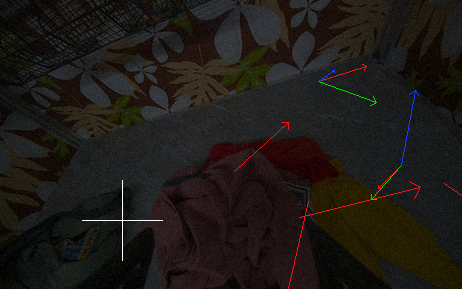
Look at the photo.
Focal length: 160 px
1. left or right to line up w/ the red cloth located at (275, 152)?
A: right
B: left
A
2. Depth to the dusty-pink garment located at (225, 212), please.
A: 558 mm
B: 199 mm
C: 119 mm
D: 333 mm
B
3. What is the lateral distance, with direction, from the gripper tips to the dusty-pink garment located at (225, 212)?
left 5 mm
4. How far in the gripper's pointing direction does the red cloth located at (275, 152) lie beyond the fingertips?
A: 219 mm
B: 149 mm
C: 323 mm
A
